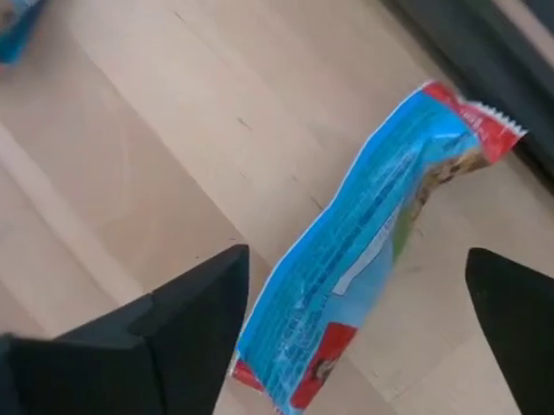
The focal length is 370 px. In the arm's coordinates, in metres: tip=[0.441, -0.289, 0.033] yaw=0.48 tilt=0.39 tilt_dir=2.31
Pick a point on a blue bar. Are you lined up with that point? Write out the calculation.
Blue bar: pixel (362, 242)
Where the gripper would land: (363, 263)
Gap right in the picture ≈ 0.000 m
Gap up in the picture ≈ 0.007 m
Picture right, in the arm's axes = (cos(yaw), sin(yaw)) = (cos(0.48), sin(0.48)) = (0.887, 0.462)
Picture up, in the arm's axes = (-sin(yaw), cos(yaw)) = (-0.462, 0.887)
Move = gap right · picture right + gap up · picture up = 0.000 · (0.887, 0.462) + 0.007 · (-0.462, 0.887) = (-0.003, 0.006) m
Goal = tip + move = (0.441, -0.289) + (-0.003, 0.006) = (0.438, -0.283) m
Length of the move = √((-0.003)² + 0.006²) = 0.007 m
Lined up (within 0.02 m)? 0.007 < 0.02, so yes
